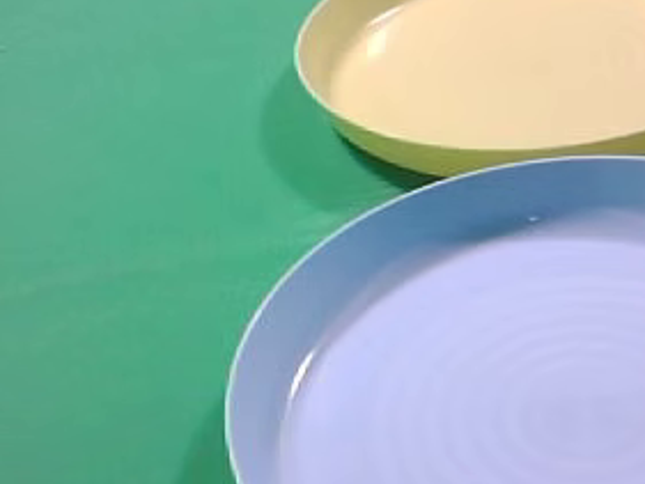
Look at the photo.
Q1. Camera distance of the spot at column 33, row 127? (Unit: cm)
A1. 50.5cm

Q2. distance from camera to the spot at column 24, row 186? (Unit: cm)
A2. 46.6cm

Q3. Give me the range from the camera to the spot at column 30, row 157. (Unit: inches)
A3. 19.1in

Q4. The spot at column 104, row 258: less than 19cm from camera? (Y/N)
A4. N

